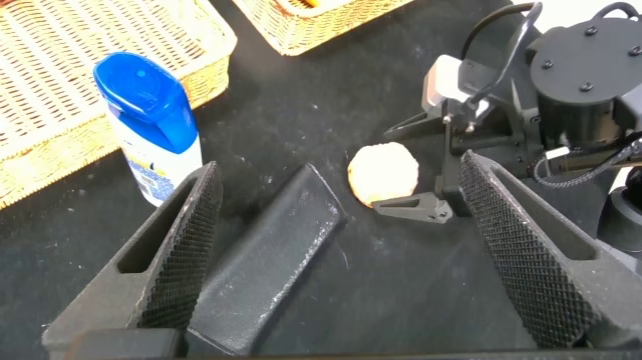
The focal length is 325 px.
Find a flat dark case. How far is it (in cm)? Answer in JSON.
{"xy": [276, 260], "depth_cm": 28.3}
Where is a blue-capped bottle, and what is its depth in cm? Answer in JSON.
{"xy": [150, 125], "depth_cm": 17.1}
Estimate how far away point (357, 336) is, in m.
0.311
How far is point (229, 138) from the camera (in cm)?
34.9
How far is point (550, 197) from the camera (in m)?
0.475
